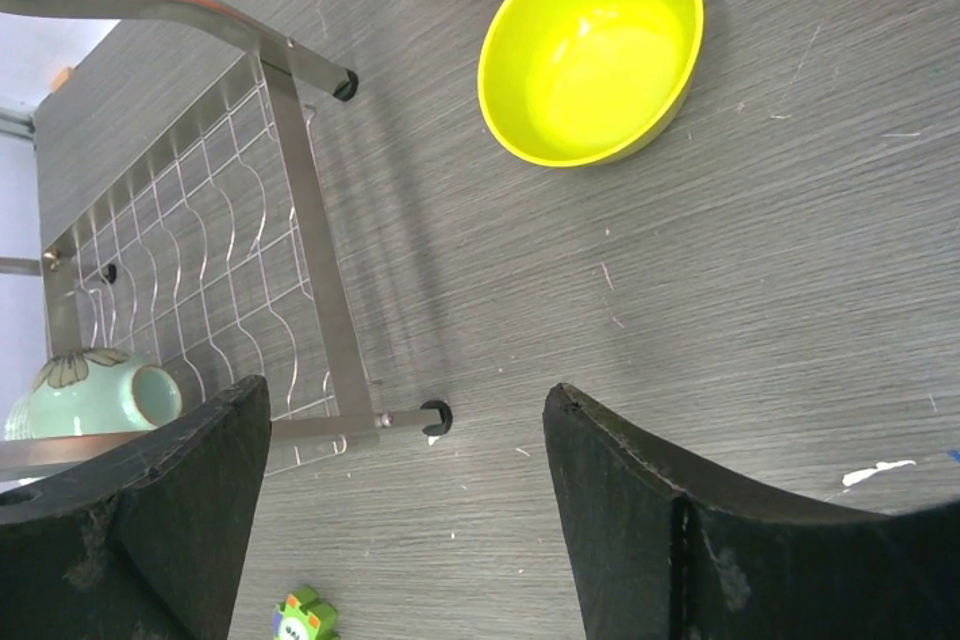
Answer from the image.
Query: What's the along-axis gap between the gripper tips and the yellow bowl seen at [590, 52]?
Result: 237mm
Query: does the gripper need to shift right to line up with the yellow bowl seen at [590, 52]
Result: yes
